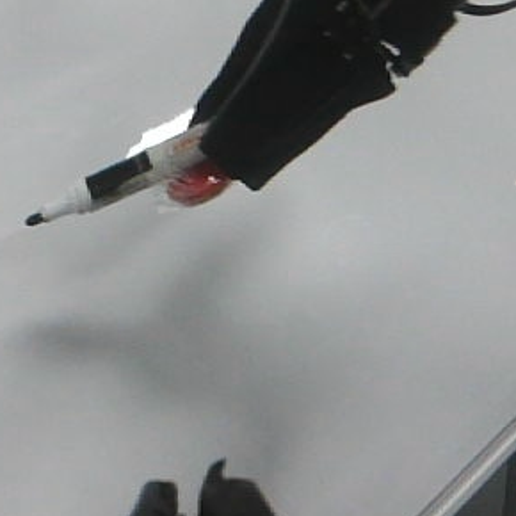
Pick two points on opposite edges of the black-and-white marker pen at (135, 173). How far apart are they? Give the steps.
Physical span: about 8.0 cm
Edges: (27, 225), (197, 145)
Span in pixels = sqrt((197 - 27)^2 + (225 - 145)^2) = 188 px
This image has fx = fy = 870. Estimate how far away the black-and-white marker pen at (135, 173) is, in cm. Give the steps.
Distance from the camera = focal length * physical span / span in pixels = 870 * 8.0 / 188 = 37.0 cm
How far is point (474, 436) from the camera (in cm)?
57.3
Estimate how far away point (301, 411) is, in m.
0.496
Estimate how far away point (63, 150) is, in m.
0.437
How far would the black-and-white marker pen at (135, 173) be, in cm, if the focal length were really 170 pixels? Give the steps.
Distance from the camera = focal length * physical span / span in pixels = 170 * 8.0 / 188 = 7.2 cm
